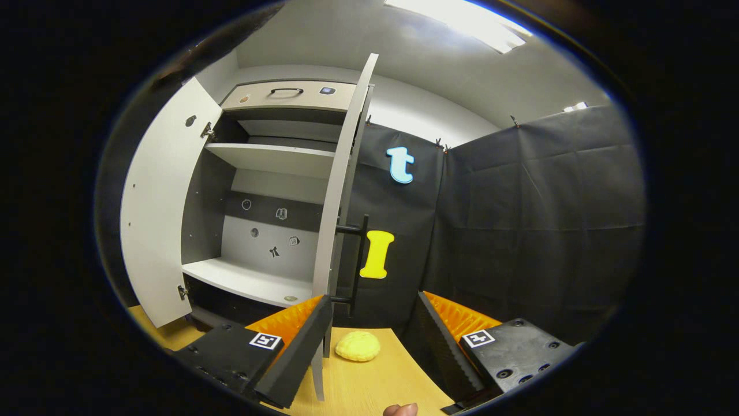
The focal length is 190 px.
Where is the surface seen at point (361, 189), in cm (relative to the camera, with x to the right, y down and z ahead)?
(-5.0, -15.3, 106.3)

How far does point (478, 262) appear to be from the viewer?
2.604 feet

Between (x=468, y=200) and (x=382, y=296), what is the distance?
2.755ft

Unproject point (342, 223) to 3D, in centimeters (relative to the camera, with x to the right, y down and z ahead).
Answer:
(-6.3, 2.7, 41.3)

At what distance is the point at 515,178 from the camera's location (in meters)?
0.703

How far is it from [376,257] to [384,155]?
28.26 inches

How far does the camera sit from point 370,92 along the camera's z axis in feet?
1.598

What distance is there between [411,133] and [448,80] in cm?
120.2

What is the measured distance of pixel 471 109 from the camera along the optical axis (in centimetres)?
193.7

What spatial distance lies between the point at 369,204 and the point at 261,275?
0.717 m

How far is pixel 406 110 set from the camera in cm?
147.0

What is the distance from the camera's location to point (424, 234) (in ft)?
3.822

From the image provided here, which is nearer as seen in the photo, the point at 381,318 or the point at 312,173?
the point at 312,173

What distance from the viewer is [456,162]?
1.152 meters

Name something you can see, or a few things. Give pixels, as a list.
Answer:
- table (376, 387)

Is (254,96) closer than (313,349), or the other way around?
(313,349)

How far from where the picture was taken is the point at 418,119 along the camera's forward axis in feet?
4.905

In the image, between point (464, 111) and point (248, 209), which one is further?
point (464, 111)
